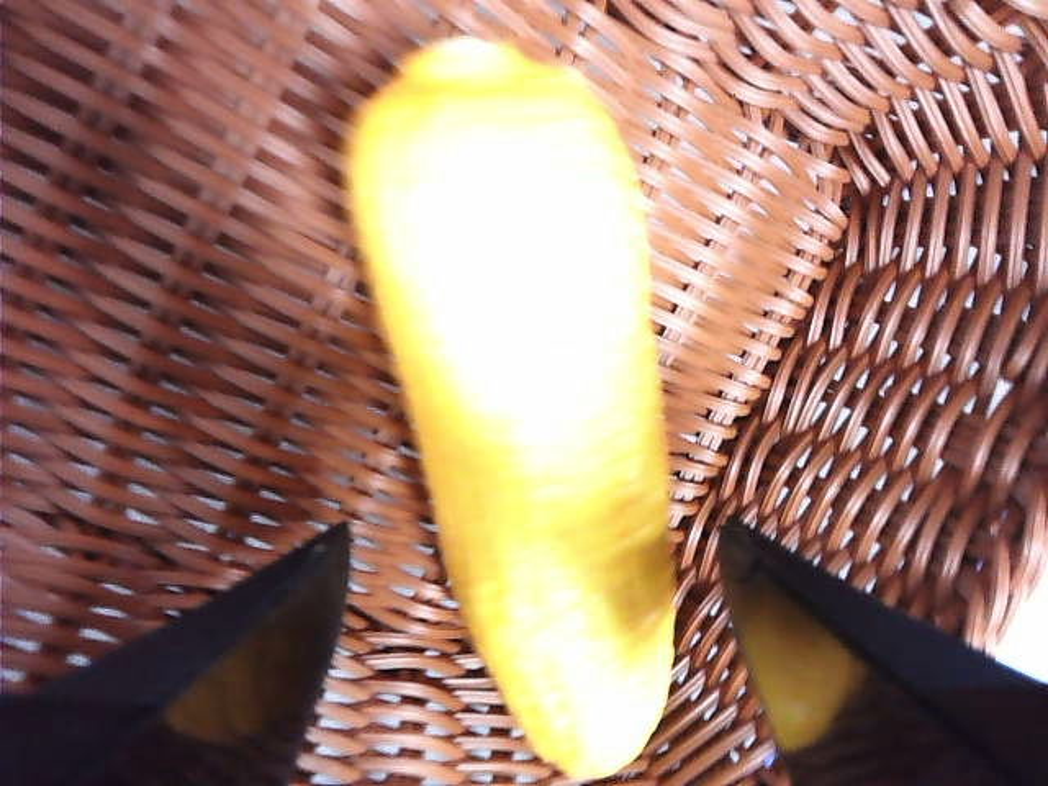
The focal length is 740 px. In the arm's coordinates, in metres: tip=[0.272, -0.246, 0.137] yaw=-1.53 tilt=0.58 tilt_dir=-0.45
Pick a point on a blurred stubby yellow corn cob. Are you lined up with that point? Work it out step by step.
Blurred stubby yellow corn cob: pixel (526, 408)
Going straight down, the gripper lands at: (523, 542)
Gap right in the image ~ -0.002 m
Gap up in the image ~ 0.024 m
Image right, in the arm's axes = (cos(yaw), sin(yaw)) = (cos(-1.53), sin(-1.53)) = (0.041, -0.999)
Image up, in the arm's axes = (-sin(yaw), cos(yaw)) = (0.999, 0.041)
Move = gap right * image right + gap up * image up = -0.002 * (0.041, -0.999) + 0.024 * (0.999, 0.041) = (0.024, 0.003) m
Target = tip + move = (0.272, -0.246) + (0.024, 0.003) = (0.296, -0.243) m
Distance to move = sqrt(0.024**2 + 0.003**2) = 0.024 m
Lined up (within 0.02 m)? 0.024 >= 0.02, so no
